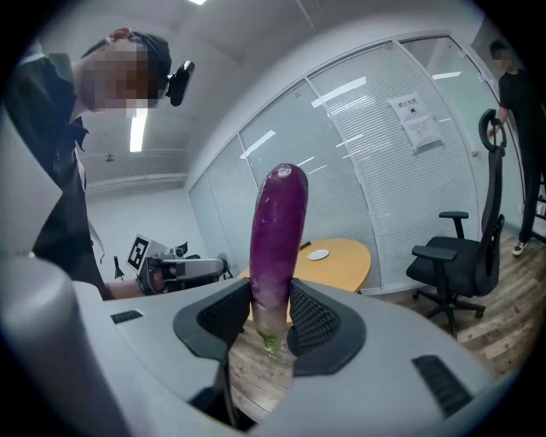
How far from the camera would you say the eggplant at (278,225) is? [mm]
roughly 101 mm
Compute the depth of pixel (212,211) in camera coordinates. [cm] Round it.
roughly 239 cm
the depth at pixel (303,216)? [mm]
roughly 109 mm
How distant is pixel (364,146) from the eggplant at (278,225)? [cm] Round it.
roughly 122 cm
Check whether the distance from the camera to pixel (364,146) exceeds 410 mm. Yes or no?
yes
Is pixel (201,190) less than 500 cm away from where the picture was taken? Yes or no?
yes
